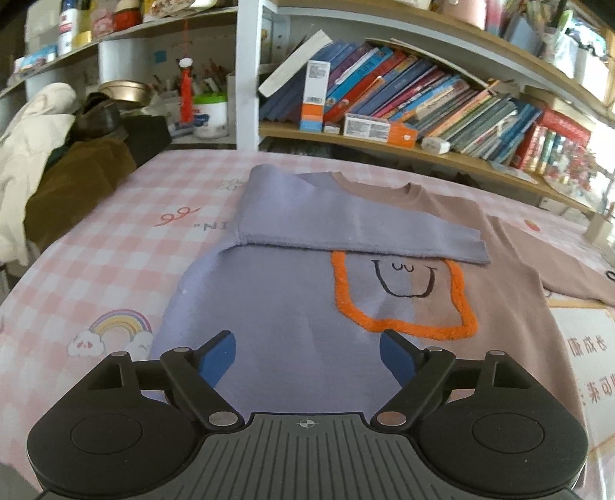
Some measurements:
[request] Estimate the camera's range to the sweater at (292,308). Give it in centimetres. Answer in JSON.
[reply] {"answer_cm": 23}
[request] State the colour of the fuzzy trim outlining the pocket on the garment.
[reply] The fuzzy trim is orange.
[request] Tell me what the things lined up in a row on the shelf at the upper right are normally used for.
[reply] They are books, which are normally used for reading.
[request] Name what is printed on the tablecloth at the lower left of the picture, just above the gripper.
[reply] It is a rainbow with clouds at its ends.
[request] Please estimate how far the sweater at (292,308) lies from point (269,107). Give it in centimetres. Answer in JSON.
[reply] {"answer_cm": 49}
[request] Which is nearer to us in this shot, point (434,478) or point (364,329)? Answer in JSON.
[reply] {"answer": "point (434,478)"}
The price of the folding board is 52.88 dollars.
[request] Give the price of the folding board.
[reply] The folding board's price is 52.88 dollars.
[request] Give the range difference of point (228,65) relative to point (269,107). Give it in centimetres. Answer in JSON.
[reply] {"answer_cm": 8}
